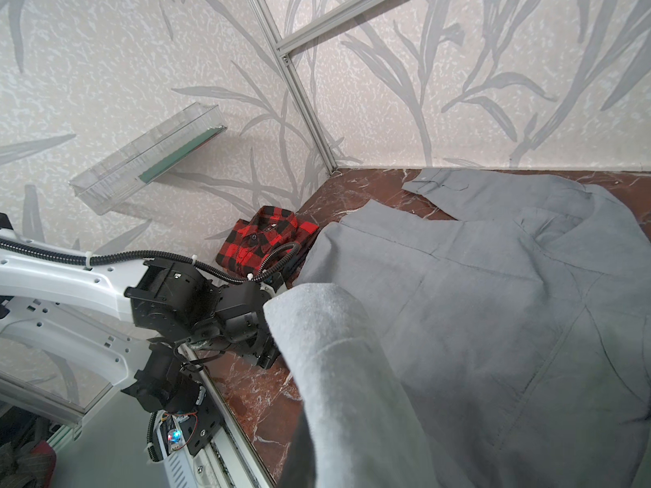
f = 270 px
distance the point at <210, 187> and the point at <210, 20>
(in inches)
From the point at <210, 187> to the point at <210, 20> it is 16.1 inches.
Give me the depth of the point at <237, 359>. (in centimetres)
The range from the camera to the point at <237, 359> is 58.3 centimetres.
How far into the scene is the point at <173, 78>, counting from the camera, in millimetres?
The distance between the lens and the point at <173, 78> is 690 millimetres.
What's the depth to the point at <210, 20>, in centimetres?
The point at <210, 20> has a depth from the camera of 72.0 centimetres.
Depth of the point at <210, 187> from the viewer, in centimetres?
In this image, the depth of the point at <210, 187> is roughly 80.4 centimetres.
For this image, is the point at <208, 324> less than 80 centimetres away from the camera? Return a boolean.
True
